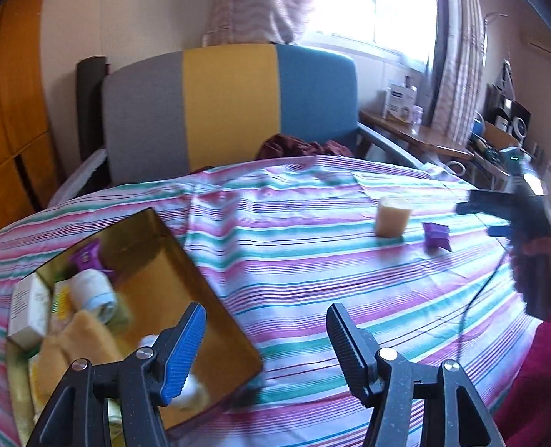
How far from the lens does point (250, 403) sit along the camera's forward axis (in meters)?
0.164

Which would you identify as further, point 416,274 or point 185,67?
point 185,67

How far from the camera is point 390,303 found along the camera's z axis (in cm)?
25.8

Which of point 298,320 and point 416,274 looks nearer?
point 298,320

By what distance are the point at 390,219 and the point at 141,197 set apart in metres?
0.460

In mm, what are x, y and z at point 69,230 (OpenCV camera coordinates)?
(-414, 3, 343)

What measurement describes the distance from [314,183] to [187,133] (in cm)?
63.3

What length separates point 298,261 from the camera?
307 mm

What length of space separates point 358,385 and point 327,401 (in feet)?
0.476

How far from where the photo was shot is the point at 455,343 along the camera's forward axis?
0.664 ft

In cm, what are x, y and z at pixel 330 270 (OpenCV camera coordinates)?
(7.1, 6.0, 29.8)

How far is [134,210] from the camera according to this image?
390mm

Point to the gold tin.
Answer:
(202, 282)

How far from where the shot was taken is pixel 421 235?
37.5 cm

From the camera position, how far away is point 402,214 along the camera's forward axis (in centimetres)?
32.9

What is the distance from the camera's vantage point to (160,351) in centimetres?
7.0

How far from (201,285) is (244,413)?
0.144 meters

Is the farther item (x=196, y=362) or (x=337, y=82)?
(x=337, y=82)
